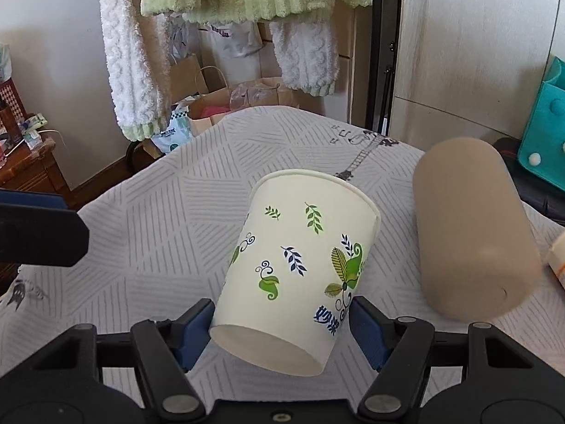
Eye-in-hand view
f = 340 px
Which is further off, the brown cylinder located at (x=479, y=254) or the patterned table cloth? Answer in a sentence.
Of the brown cylinder located at (x=479, y=254) and the patterned table cloth, the more distant from the viewpoint is the patterned table cloth.
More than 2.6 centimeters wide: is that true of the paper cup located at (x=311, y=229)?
Yes
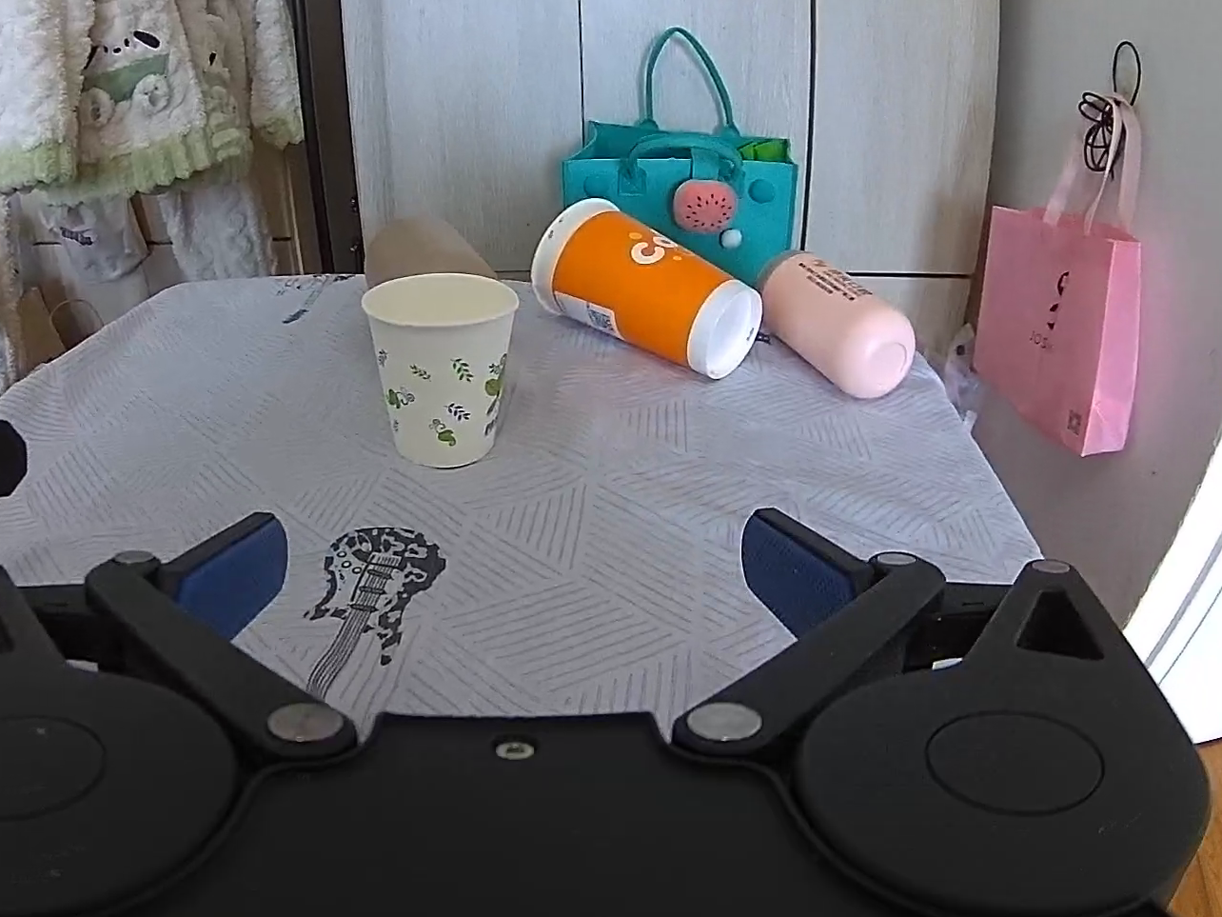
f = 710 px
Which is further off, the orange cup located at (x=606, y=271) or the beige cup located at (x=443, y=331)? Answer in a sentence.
Of the orange cup located at (x=606, y=271) and the beige cup located at (x=443, y=331), the more distant from the viewpoint is the orange cup.
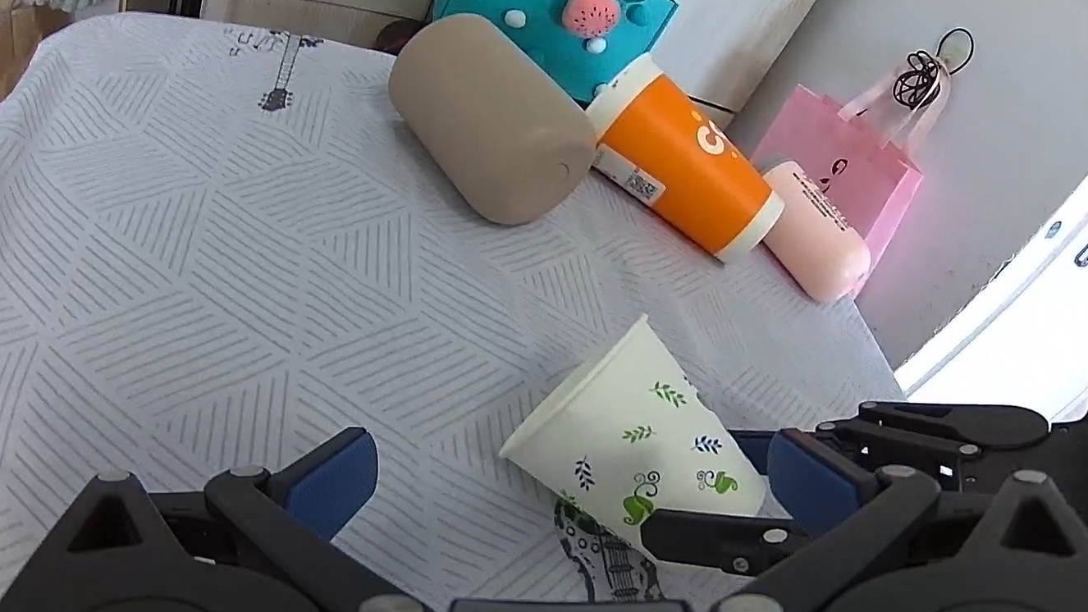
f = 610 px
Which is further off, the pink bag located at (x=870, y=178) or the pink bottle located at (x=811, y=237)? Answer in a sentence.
Of the pink bag located at (x=870, y=178) and the pink bottle located at (x=811, y=237), the more distant from the viewpoint is the pink bag.
